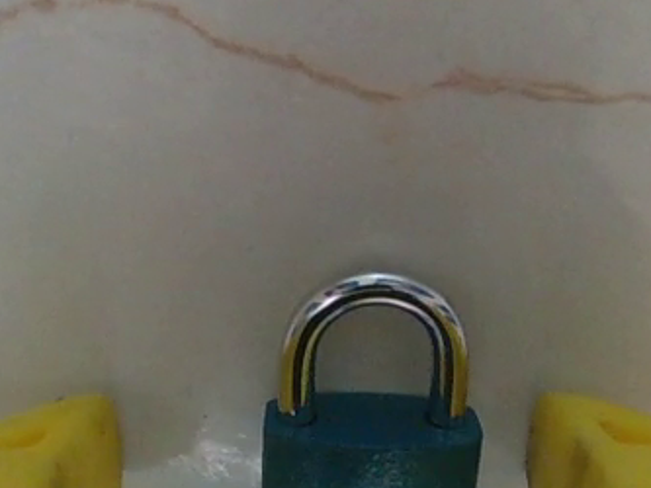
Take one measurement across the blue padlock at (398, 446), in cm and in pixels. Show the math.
Physical span: about 2.4 cm
Opposite edges: (262, 442), (479, 449)
Span in the image = sqrt((479 - 262)^2 + (449 - 442)^2) = 217 px
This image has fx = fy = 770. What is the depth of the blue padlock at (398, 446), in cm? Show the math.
Distance from the camera = focal length * physical span / span in the image = 770 * 2.4 / 217 = 8.5 cm
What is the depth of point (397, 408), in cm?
8.8
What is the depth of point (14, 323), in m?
0.091
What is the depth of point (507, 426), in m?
0.093
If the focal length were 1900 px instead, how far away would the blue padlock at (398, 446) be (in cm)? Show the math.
Distance from the camera = focal length * physical span / span in the image = 1900 * 2.4 / 217 = 21.0 cm
